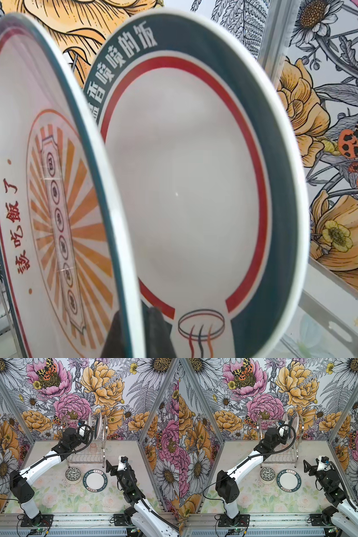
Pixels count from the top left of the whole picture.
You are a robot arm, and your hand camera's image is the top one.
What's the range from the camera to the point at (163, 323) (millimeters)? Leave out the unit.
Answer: 87
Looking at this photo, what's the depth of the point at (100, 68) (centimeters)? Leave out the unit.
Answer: 20.3
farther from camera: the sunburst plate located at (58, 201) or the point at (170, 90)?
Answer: point at (170, 90)
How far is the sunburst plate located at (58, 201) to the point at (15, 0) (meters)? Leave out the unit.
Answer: 0.272
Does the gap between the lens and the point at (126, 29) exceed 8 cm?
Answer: yes
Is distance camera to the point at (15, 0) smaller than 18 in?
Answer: yes
